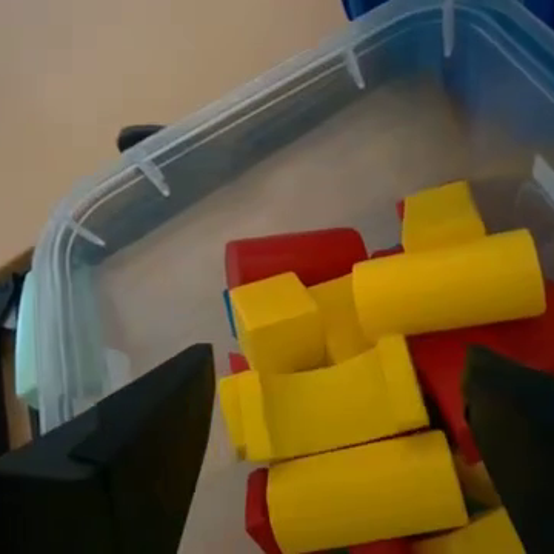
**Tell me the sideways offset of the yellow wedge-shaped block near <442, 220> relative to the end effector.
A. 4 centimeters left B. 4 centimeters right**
B

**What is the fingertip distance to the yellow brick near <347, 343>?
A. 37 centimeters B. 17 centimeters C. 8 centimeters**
C

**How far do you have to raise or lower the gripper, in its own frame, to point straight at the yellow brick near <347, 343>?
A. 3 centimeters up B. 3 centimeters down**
B

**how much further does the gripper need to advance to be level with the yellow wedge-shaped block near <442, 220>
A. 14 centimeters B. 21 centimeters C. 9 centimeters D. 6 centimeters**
C

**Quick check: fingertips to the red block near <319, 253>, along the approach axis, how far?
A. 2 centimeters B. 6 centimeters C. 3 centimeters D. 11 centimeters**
D

